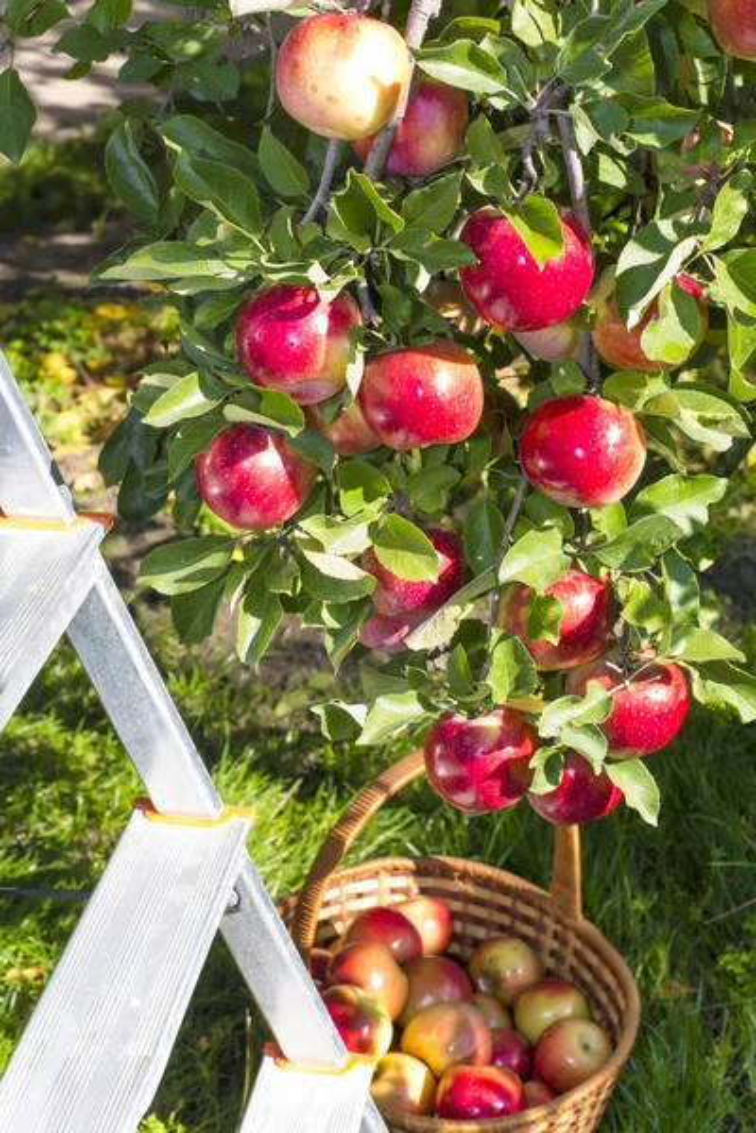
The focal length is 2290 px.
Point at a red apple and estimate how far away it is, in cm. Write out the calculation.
Location: (343, 74)
Endpoints: (276, 78), (409, 70)
Size in the image = √((409 - 276)² + (78 - 70)²) = 133 px
Physical size ≈ 8.7 cm
Distance = focal length × physical size / size in the image = 2290 × 8.7 / 133 = 149.8 cm
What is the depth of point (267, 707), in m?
2.78
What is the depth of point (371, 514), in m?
1.61
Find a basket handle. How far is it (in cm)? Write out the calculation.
Location: (360, 820)
Endpoints: (318, 854), (579, 854)
Size in the image = 579 - 318 = 261 px
Physical size ≈ 24.2 cm
Distance = focal length × physical size / size in the image = 2290 × 24.2 / 261 = 212.3 cm
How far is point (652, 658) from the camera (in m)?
1.64
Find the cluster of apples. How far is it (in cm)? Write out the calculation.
Location: (456, 1018)
Endpoints: (312, 958), (596, 1071)
Size in the image = √((596 - 312)² + (1071 - 958)²) = 306 px
Physical size ≈ 29.7 cm
Distance = focal length × physical size / size in the image = 2290 × 29.7 / 306 = 222.3 cm
